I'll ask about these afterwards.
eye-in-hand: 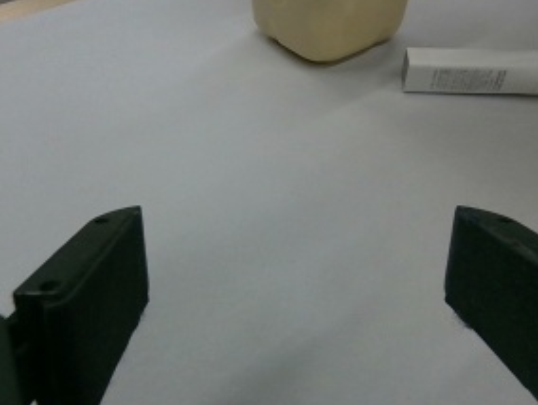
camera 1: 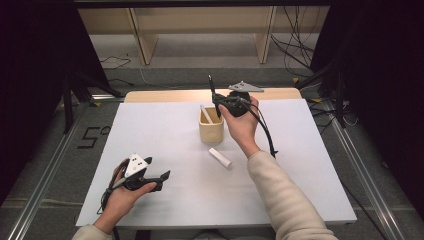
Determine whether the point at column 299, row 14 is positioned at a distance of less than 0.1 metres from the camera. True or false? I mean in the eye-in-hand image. False
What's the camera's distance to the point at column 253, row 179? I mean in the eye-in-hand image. 0.200 metres
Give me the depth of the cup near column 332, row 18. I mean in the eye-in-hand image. 0.236 metres
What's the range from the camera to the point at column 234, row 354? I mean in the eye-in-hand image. 0.143 metres
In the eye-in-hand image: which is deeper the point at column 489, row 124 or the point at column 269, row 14 The point at column 269, row 14
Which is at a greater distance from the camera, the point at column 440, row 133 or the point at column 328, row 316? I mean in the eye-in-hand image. The point at column 440, row 133
